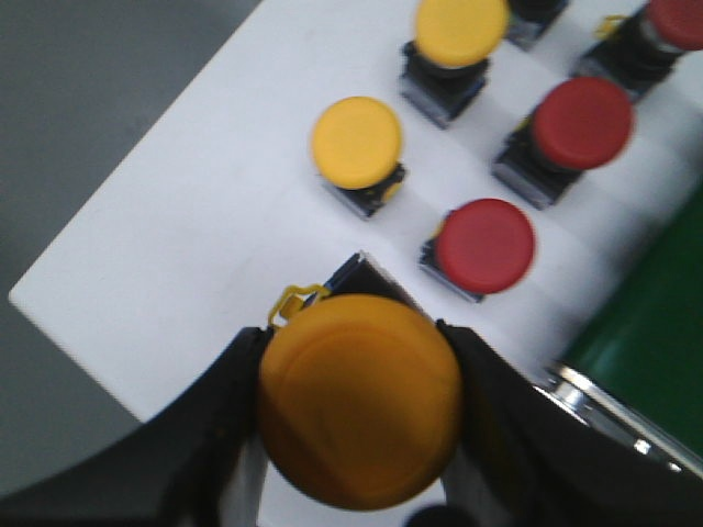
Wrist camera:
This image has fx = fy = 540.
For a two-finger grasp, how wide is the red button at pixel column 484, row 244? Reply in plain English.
The estimated width of the red button at pixel column 484, row 244 is 0.035 metres.
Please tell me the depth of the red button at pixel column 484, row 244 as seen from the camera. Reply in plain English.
Seen from the camera, the red button at pixel column 484, row 244 lies at a depth of 0.210 metres.
